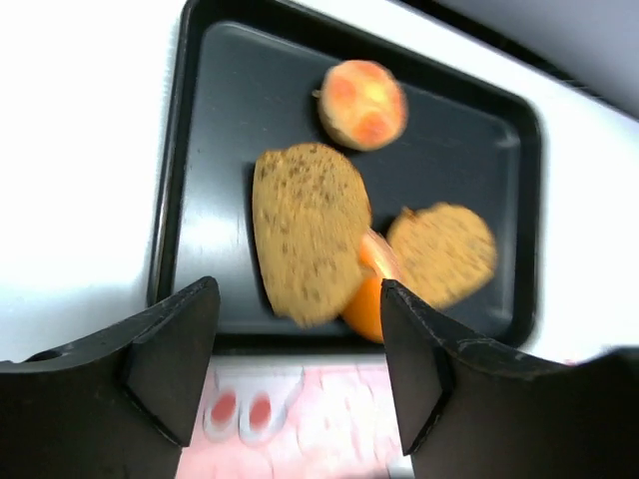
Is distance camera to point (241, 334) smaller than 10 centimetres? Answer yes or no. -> no
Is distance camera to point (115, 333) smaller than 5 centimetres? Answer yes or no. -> no
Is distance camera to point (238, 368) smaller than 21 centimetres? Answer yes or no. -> no
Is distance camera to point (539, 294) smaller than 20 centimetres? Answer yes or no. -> no
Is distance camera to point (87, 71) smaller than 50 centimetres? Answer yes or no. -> yes
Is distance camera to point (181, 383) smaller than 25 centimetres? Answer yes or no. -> yes
